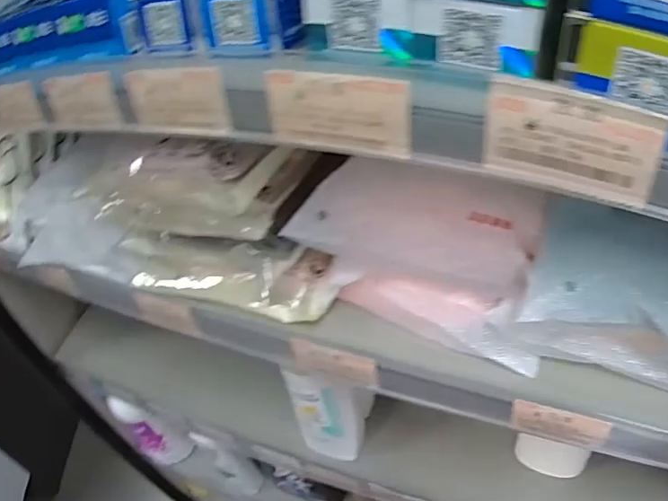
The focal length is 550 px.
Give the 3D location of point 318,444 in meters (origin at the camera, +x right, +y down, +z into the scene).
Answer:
(-0.020, 0.178, 0.499)

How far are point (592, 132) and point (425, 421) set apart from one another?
0.416 m

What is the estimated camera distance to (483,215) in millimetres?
266

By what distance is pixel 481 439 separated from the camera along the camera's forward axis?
493 millimetres

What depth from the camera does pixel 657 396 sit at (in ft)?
0.873

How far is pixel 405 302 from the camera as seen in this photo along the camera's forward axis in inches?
12.70

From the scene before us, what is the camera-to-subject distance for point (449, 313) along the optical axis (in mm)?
310

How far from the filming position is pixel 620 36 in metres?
0.139

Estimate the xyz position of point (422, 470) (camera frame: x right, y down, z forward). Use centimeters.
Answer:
(7.7, 20.2, 47.9)

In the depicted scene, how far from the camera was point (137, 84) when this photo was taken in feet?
0.759

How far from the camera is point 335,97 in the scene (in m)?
0.190

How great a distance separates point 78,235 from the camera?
1.338ft

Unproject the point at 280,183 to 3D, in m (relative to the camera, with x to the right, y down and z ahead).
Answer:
(-0.030, -0.037, 0.305)
